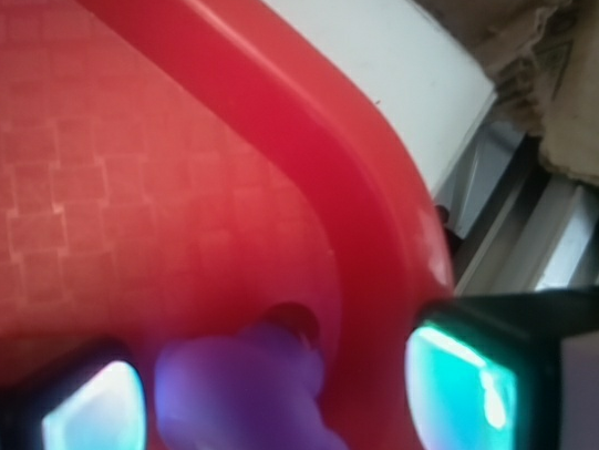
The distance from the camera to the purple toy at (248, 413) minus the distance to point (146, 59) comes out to -2.1 cm.
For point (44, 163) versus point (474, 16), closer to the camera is point (44, 163).
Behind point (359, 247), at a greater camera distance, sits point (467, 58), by 2.7 cm.
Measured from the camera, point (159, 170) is 7.1 cm away.
